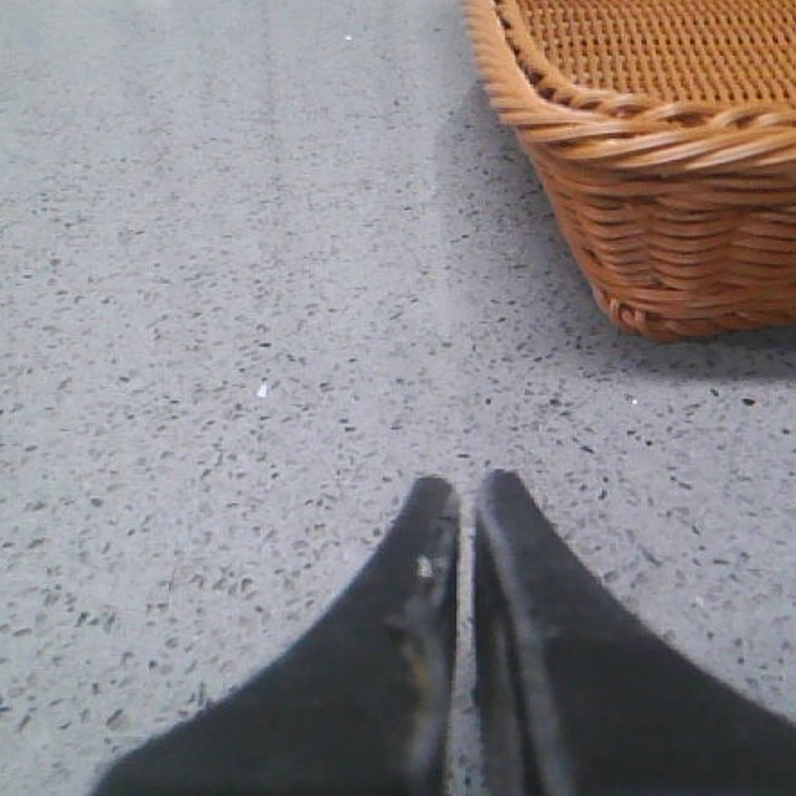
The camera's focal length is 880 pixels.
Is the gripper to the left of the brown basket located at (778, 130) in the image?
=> Yep.
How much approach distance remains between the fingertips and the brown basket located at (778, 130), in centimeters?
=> 7.3
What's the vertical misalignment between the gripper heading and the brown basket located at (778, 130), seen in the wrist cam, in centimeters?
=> up: 4.8
